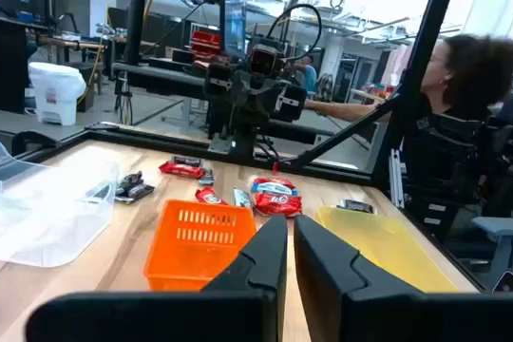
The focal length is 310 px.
The separation between the fingertips and the yellow bin at pixel (375,233) measures 0.399 m.
In the gripper's forward direction, the gap from the tips to the orange basket at pixel (204,233) measures 0.266 m.
The off-center distance of the orange basket at pixel (204,233) from the gripper centerline is 0.089 m left.
In the end effector's frame, the orange basket at pixel (204,233)'s up/down displacement from the approach line is 0.161 m down.
